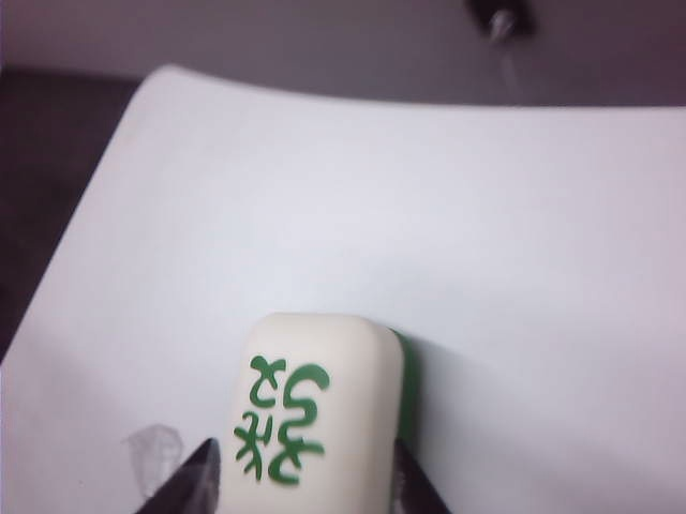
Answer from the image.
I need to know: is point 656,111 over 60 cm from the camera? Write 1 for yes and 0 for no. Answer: 0
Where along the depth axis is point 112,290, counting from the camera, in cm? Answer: 44.6 cm
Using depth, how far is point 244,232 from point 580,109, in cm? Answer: 24.1 cm
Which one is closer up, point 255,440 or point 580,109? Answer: Point 255,440
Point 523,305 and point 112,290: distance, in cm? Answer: 36.4 cm
